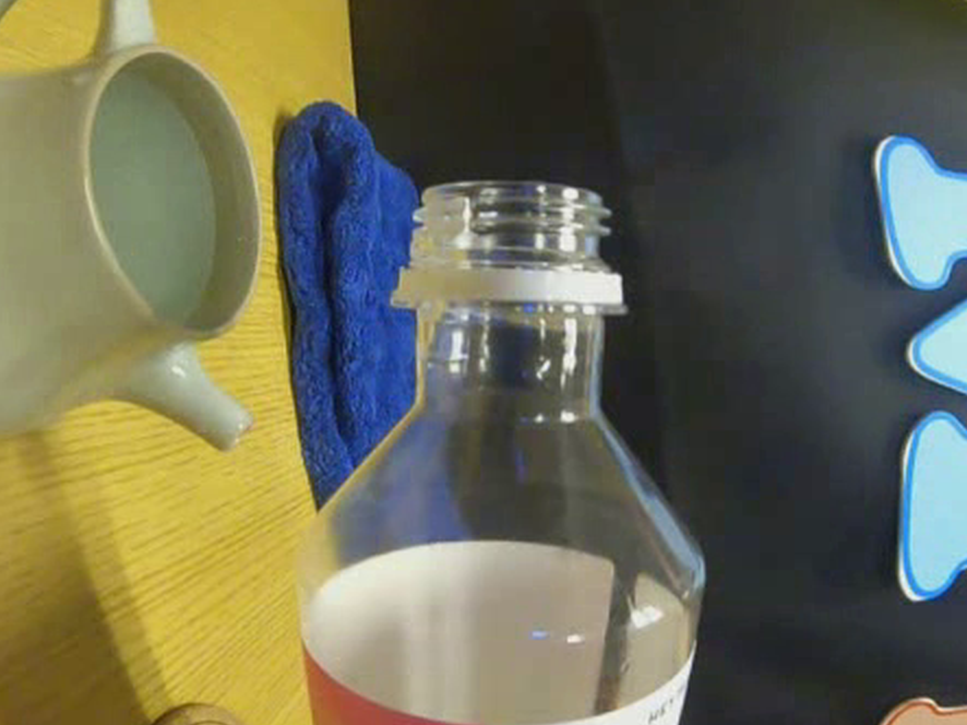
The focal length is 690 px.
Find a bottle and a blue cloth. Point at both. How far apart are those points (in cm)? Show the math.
Bottle: at (494, 564), depth ≈ 7.9 cm
Blue cloth: at (350, 199), depth ≈ 28.6 cm
Difference across the image ≈ 16.1 cm
Depth difference = 28.6 − 7.9 = 20.7 cm
Straight-line distance = √(difference across the image² + depth difference²) = √(16.1² + 20.7²) = 26.2 cm
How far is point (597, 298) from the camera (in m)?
0.084
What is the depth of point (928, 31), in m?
0.320
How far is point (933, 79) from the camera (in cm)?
33.3
